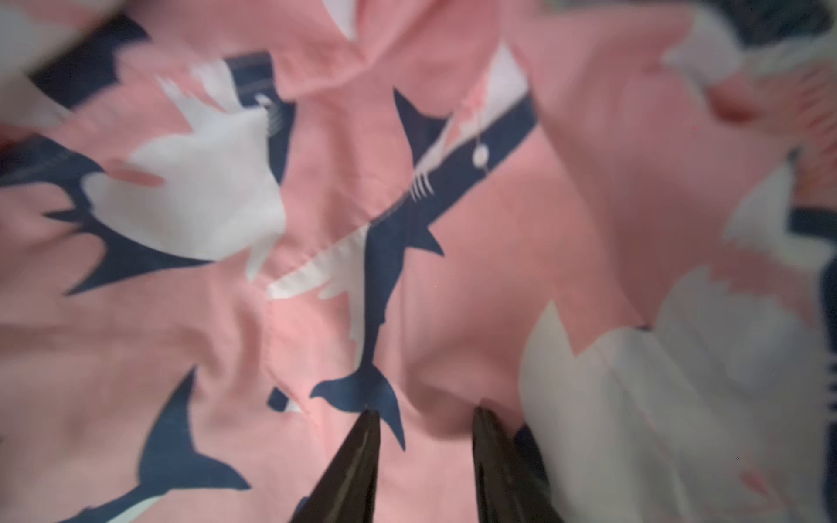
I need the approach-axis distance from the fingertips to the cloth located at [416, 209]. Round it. Roughly 4 centimetres
